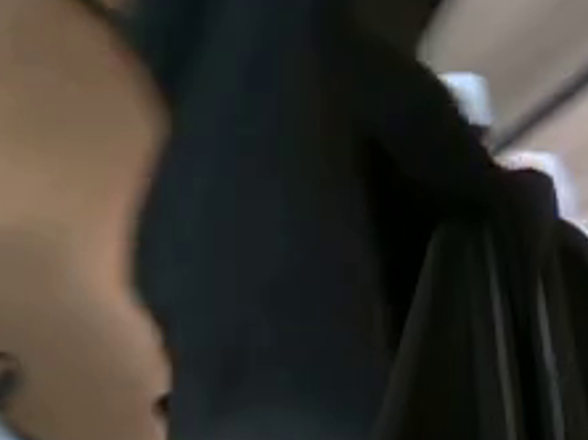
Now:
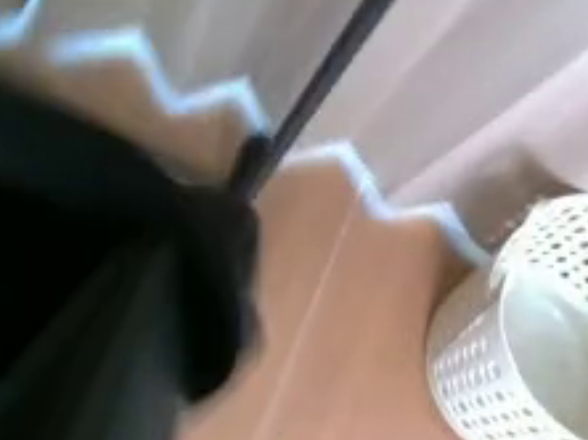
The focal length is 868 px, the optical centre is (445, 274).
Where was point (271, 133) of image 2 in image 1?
[499, 125]
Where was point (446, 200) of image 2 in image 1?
out of view
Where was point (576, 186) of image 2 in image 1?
out of view
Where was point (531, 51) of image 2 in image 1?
out of view
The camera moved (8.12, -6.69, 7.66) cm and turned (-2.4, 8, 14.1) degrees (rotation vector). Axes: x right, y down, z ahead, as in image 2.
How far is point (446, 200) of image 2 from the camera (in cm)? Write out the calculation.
Same point in image 1: out of view, so can't triangulate
Depth by eye: about 145.7 cm
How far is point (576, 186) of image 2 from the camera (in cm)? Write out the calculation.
Same point in image 1: out of view, so can't triangulate
Depth by eye: about 123.2 cm
